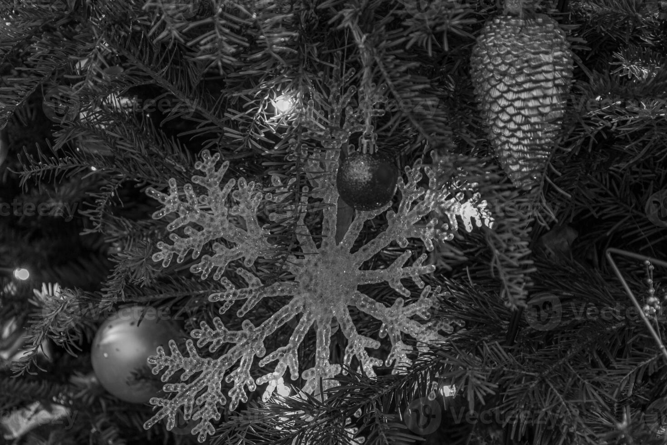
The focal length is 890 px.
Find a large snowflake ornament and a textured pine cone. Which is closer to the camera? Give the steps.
Large snowflake ornament: pixel (305, 286), depth: about 64.1 cm
Textured pine cone: pixel (522, 90), depth: about 53.1 cm
Compare the depths: 53.1 < 64.1
Closer to the camera: textured pine cone
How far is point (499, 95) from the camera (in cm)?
53.5
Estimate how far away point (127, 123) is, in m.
0.67
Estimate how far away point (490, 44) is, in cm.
53.5
